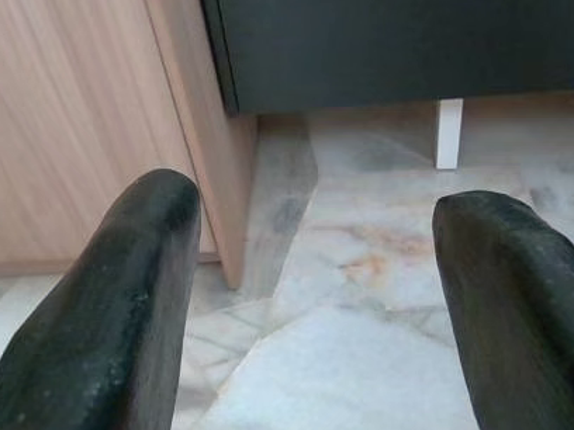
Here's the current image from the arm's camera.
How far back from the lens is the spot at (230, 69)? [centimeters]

82.9 centimetres

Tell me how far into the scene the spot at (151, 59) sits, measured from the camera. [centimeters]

63.8 centimetres

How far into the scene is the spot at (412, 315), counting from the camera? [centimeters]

84.8 centimetres

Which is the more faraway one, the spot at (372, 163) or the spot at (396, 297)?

the spot at (372, 163)

